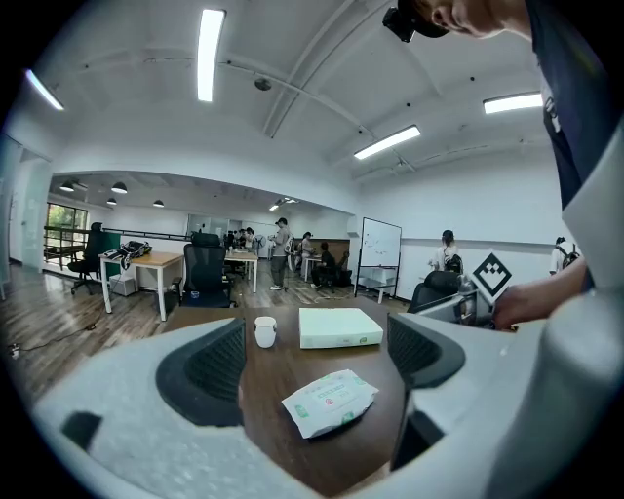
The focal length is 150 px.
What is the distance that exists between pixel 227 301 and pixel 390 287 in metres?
3.098

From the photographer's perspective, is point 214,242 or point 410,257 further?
point 410,257

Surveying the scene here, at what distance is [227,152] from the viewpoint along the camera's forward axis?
7.725ft

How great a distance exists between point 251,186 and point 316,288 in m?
2.828

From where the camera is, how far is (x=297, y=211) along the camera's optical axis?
524.5 cm

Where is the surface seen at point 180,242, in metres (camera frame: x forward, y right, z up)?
(1.998, -2.312, 0.093)

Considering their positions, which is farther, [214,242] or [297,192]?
[297,192]

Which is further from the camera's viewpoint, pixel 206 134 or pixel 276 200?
pixel 276 200

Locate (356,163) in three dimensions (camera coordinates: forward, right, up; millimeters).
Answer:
(3437, 1049, 2193)

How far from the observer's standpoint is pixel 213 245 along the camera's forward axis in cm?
161.8

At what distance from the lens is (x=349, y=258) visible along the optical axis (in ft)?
14.079

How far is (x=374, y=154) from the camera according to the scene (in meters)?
2.891

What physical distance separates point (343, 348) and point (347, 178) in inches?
167.60

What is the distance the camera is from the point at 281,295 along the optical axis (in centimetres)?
294.0

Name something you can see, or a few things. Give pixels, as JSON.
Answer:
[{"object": "pack", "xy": [330, 402]}]

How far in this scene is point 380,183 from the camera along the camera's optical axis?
3643 millimetres

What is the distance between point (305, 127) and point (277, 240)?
249.7 centimetres

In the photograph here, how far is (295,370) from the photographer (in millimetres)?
359
